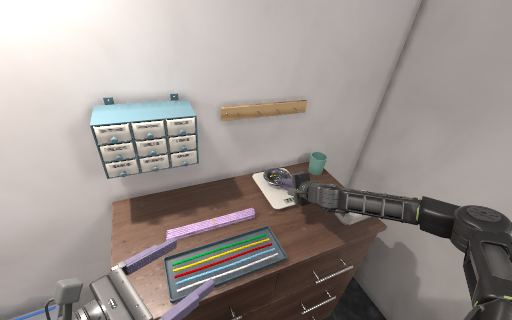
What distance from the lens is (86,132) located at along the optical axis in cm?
70.6

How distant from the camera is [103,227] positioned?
0.912 meters

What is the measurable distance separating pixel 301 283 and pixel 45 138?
927 millimetres

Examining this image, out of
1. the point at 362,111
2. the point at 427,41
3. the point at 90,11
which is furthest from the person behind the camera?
the point at 362,111

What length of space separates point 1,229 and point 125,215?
36.2cm

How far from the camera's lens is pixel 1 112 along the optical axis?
1.969 ft

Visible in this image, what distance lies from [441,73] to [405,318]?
1214mm

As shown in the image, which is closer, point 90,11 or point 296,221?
point 90,11

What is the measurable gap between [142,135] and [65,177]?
32.6cm

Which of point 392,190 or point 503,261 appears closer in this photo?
point 503,261

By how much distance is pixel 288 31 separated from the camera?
31.27 inches

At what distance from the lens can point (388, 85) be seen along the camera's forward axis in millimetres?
1138

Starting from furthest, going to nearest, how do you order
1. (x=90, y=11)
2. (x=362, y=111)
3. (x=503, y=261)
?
1. (x=362, y=111)
2. (x=90, y=11)
3. (x=503, y=261)

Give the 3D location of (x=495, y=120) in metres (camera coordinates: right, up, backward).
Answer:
(0.805, 0.133, -0.813)

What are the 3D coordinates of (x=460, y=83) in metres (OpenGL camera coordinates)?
(0.748, 0.280, -0.884)

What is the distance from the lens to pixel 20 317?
0.895 meters

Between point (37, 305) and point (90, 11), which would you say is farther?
point (37, 305)

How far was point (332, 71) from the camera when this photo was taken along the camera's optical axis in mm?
960

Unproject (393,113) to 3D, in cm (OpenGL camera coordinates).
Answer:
(64.8, 21.9, -113.9)

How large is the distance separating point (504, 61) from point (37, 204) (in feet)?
5.076

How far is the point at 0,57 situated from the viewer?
21.50 inches

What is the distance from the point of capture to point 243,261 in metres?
0.712

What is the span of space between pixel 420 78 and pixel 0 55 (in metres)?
1.345
